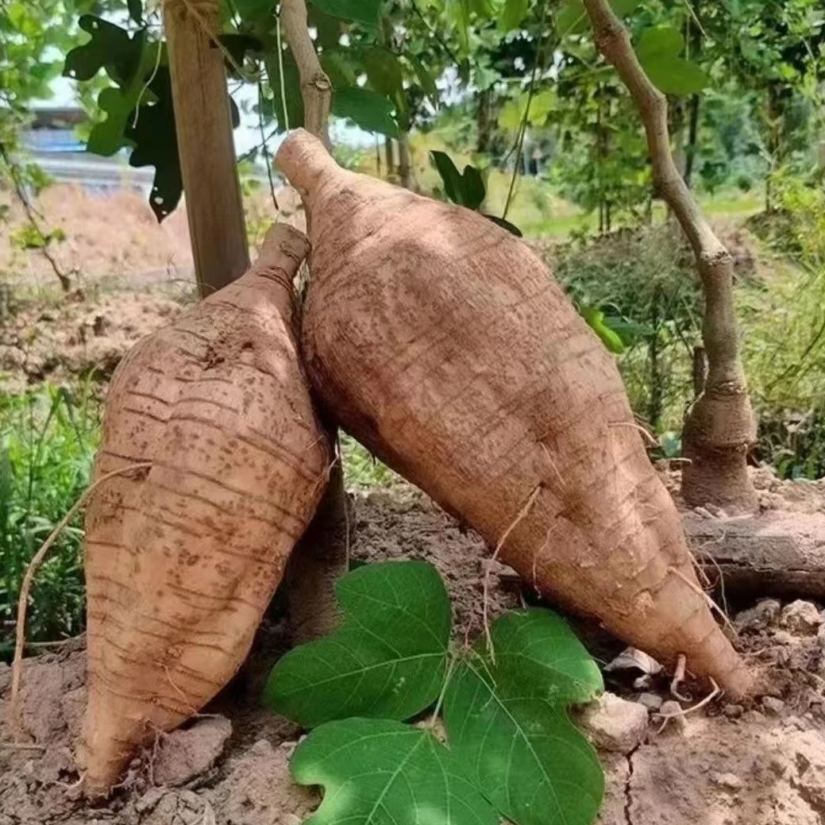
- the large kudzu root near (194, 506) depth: 0.97 metres
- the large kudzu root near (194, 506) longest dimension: 0.37 metres
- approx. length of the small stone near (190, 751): 0.06 metres
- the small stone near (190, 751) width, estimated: 0.03 metres
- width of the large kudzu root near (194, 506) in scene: 0.14 metres
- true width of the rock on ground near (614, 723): 0.04 metres
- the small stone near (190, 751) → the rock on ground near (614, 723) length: 0.27 metres
